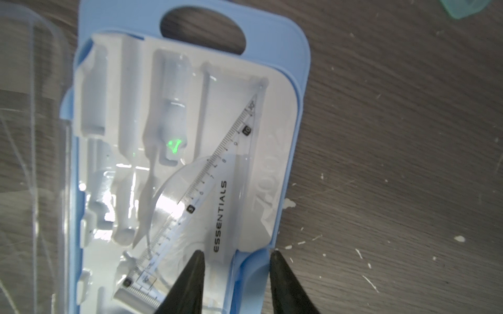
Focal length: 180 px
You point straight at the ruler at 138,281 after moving 5.4 cm left and 0.7 cm down.
